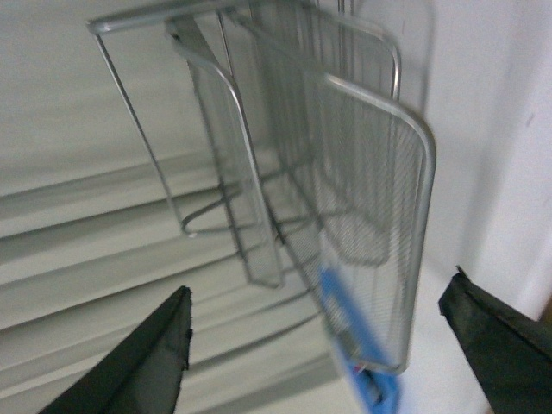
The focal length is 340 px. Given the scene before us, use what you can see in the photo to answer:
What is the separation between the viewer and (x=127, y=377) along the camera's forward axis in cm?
6.6

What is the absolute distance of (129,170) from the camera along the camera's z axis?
0.589 m

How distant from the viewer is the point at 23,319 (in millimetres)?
661

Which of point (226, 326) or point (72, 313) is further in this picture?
point (226, 326)

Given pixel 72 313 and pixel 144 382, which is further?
pixel 72 313

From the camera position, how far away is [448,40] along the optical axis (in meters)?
0.281

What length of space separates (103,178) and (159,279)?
0.255 meters

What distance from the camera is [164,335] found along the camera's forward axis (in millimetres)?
79

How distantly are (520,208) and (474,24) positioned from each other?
0.459ft

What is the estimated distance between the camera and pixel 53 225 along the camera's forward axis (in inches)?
23.33

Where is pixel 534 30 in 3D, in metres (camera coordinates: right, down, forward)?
(0.160, -0.112, 0.212)

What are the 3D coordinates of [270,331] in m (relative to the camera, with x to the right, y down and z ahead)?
(-0.017, 0.333, 0.949)

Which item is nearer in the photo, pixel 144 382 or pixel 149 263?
pixel 144 382

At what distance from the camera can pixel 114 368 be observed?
0.221 feet

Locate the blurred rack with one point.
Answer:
(345, 172)

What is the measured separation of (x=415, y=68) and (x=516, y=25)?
0.108m

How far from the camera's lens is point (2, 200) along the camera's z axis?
1.797ft

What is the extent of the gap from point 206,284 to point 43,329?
334 mm
